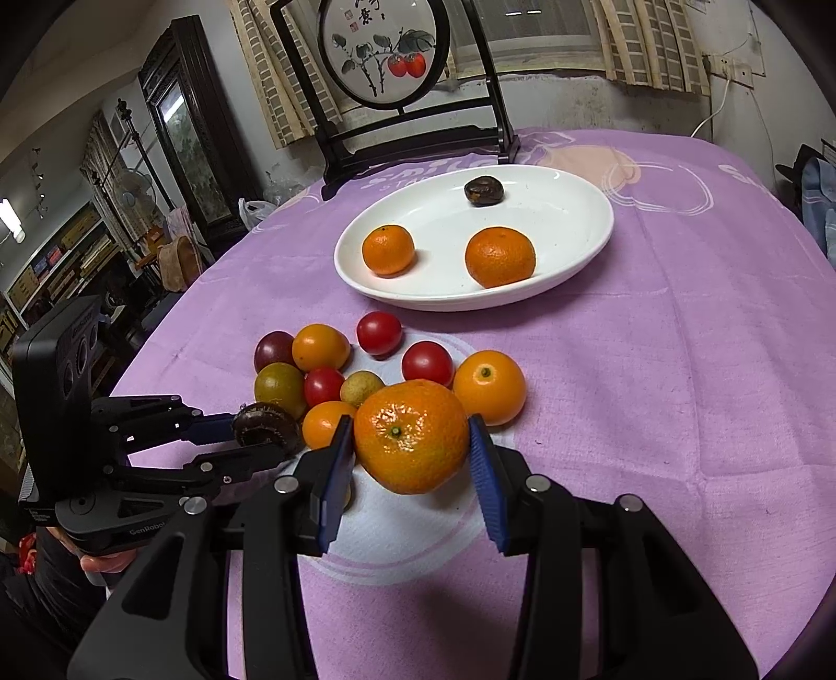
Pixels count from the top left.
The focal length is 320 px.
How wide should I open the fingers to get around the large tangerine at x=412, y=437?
1.6 inches
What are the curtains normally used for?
Covering windows and blocking light
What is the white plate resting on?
The white plate is on the table covered with a purple cloth.
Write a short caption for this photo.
A gripper holds an orange citrus fruit above a table with a purple cloth and assorted small fruits.
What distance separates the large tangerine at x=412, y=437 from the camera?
4.0 inches
